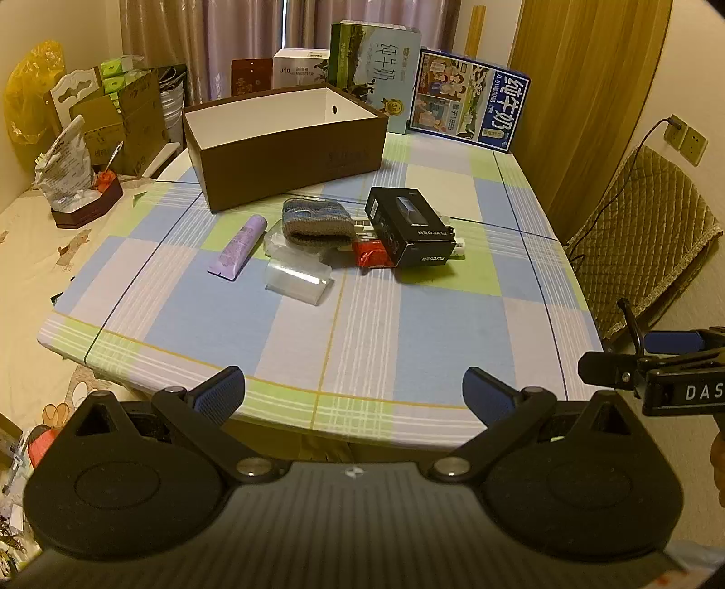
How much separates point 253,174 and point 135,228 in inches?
8.79

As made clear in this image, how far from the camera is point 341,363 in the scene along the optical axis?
36.2cm

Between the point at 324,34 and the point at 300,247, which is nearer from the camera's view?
the point at 300,247

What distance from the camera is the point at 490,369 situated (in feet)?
1.215

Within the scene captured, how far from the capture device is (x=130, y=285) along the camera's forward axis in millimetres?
398

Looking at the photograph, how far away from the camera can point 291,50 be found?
0.684 metres

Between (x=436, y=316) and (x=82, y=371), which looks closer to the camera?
(x=436, y=316)

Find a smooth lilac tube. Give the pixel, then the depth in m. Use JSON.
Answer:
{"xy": [238, 247], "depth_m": 0.444}

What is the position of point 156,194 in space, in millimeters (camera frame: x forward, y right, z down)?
(547, -376, -178)

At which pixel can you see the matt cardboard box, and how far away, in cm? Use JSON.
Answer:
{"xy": [290, 150], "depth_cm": 51.0}

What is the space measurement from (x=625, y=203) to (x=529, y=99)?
424 millimetres

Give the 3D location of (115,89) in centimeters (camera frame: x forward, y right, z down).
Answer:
(104.7, -108.6, -90.3)

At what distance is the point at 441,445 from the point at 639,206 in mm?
913

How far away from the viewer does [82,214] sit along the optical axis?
2.796 feet

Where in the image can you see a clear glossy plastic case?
[297, 274]

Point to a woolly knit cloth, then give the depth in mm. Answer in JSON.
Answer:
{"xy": [315, 222], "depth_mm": 425}

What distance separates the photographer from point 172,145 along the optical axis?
1.370 m

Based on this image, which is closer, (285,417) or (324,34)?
(285,417)

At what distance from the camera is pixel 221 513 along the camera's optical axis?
0.046 metres

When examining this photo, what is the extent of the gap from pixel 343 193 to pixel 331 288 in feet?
0.743

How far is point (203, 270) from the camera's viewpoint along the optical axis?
0.431 m
